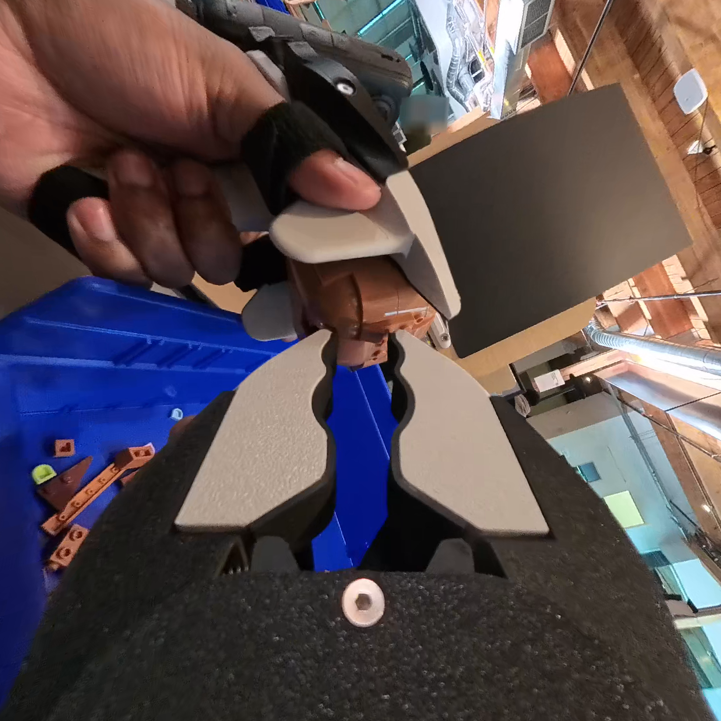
(1) Given 39 cm, is point <186, 330> nearer the camera than that?
[a] No
[b] Yes
Solution: [b]
(2) Measured from the camera, is point <313, 251> farther than point <543, 223>?
[a] Yes
[b] No
Solution: [b]
(3) What depth does the camera see point <244, 560> at?
[a] 13.0 cm
[b] 53.1 cm
[c] 6.4 cm
[d] 26.3 cm
Solution: [c]
(4) Depth of point <42, 67> from the viewer?
[a] 7.3 cm
[b] 10.7 cm
Solution: [b]
(5) Estimate depth: point <91, 14>.
[a] 15.8 cm
[b] 6.3 cm
[c] 24.9 cm
[d] 10.0 cm
Solution: [d]
(6) Work out how far point <244, 560> is from point <543, 223>.
[a] 196.9 cm
[b] 107.1 cm
[c] 362.1 cm
[d] 58.3 cm
Solution: [d]
